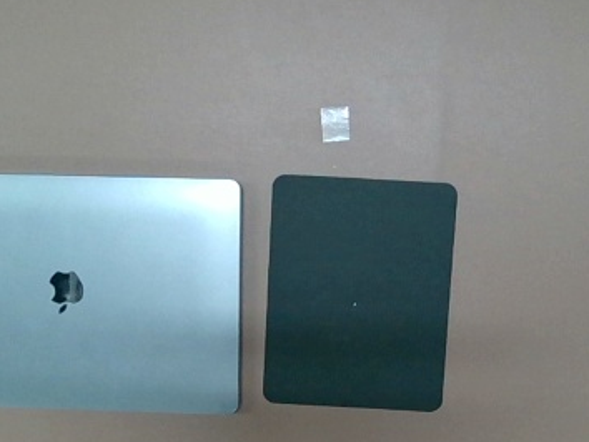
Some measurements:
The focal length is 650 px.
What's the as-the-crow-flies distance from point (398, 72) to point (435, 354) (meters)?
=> 0.253 meters.
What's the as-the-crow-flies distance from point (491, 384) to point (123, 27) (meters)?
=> 0.456 meters.
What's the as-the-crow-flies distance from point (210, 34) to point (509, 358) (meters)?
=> 0.392 meters.
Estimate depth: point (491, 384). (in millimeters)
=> 569 millimeters.
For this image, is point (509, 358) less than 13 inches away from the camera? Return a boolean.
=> False
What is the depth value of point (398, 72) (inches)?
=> 22.3 inches.
